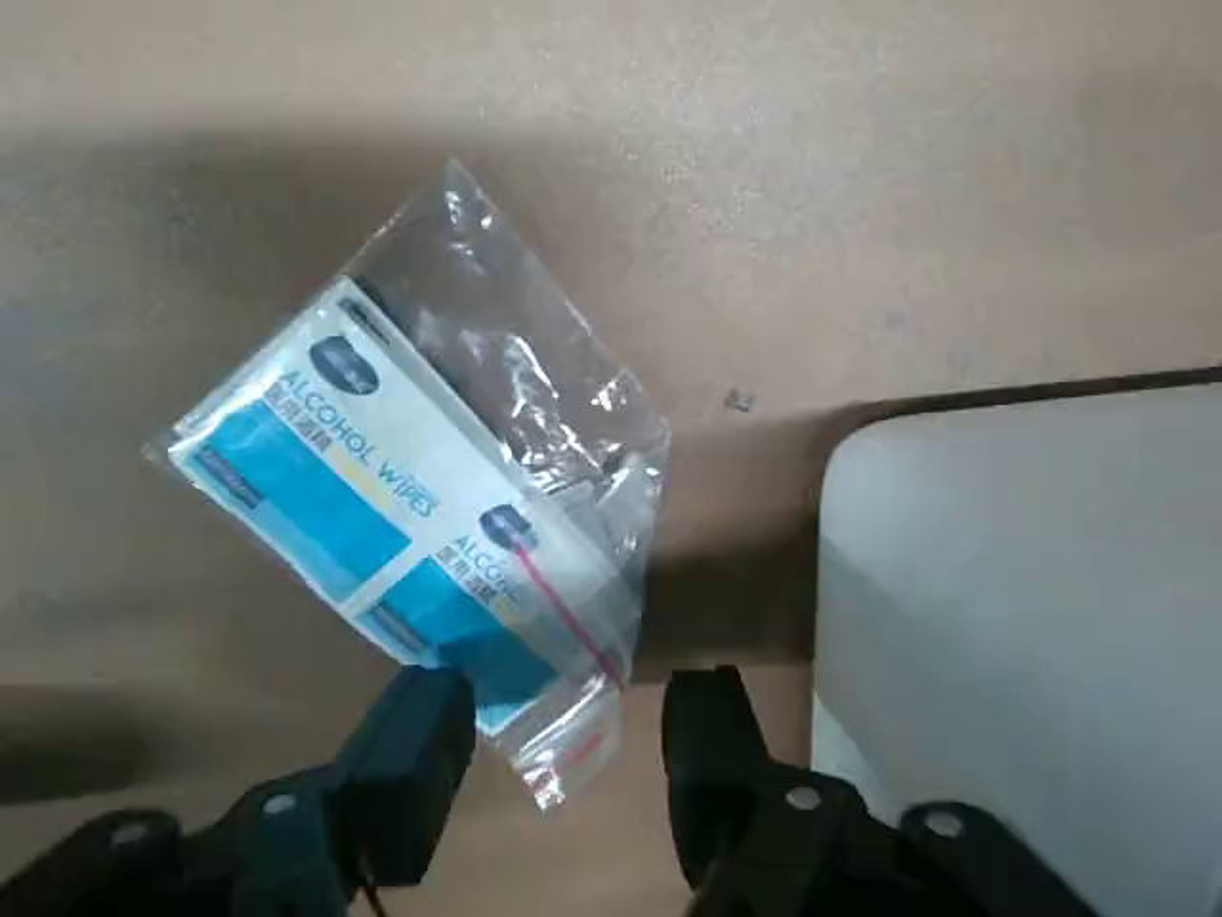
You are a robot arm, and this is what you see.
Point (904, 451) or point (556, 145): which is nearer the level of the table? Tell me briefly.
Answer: It's point (556, 145).
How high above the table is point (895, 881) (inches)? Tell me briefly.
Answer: It's 3.8 inches up.
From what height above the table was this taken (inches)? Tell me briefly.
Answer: The camera is at 6.1 inches.
